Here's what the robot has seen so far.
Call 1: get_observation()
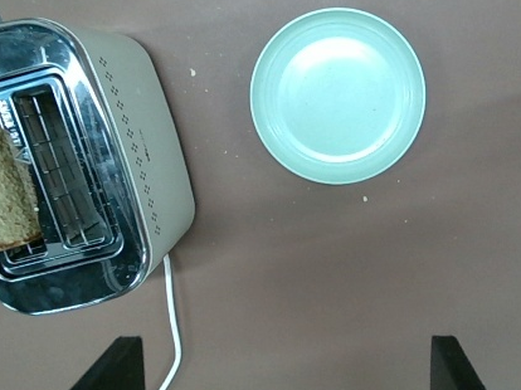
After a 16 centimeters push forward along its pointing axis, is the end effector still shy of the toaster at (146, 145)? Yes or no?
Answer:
yes
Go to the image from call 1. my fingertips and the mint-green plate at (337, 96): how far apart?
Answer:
roughly 42.6 centimeters
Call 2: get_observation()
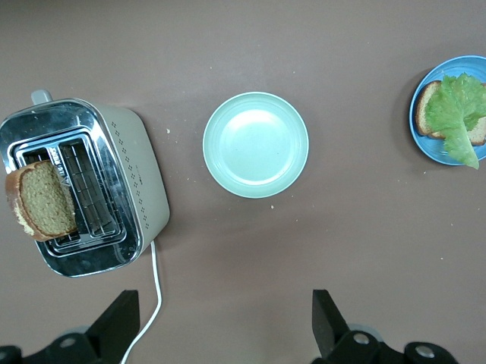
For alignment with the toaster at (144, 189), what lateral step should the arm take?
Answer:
left 15.1 centimeters
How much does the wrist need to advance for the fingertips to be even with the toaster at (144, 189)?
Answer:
roughly 30.7 centimeters
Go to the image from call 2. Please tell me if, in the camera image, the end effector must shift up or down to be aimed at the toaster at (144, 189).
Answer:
up
